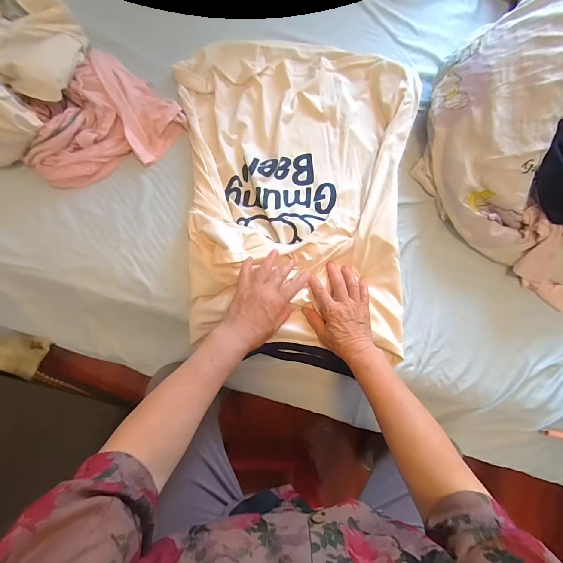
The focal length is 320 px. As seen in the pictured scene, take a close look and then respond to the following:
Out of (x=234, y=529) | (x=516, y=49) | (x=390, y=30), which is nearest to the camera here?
(x=234, y=529)

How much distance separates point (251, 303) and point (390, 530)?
0.300 metres

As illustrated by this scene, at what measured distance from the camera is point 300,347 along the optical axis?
21.32 inches

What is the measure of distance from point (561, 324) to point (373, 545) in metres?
0.541

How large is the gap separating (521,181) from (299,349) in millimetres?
455

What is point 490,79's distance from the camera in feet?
1.631

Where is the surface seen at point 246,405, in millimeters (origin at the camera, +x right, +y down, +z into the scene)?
(-106, 380, 962)

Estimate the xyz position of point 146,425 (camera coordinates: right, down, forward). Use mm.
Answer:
(-136, 146, 318)

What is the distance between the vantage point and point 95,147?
20.39 inches

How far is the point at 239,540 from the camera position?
280 millimetres

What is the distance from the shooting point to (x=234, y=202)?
54.3 centimetres

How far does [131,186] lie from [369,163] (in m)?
0.424

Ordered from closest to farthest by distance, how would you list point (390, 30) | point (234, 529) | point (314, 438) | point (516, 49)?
point (234, 529) → point (516, 49) → point (390, 30) → point (314, 438)

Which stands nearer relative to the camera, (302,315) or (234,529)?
(234,529)

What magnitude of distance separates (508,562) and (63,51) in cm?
78.9

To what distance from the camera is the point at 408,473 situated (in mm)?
366

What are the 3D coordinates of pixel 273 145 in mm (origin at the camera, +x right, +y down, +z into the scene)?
(-14, -245, 578)

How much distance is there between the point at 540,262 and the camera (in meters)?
0.543

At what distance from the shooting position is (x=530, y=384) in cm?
55.4

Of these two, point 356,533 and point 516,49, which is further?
point 516,49

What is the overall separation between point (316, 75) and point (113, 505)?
0.690m

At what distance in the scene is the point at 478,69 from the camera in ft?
1.669

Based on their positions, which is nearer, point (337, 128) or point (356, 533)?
point (356, 533)
